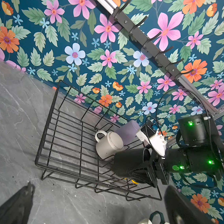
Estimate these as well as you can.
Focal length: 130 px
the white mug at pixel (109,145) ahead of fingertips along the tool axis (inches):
13.3
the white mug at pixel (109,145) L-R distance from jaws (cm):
right 4.2
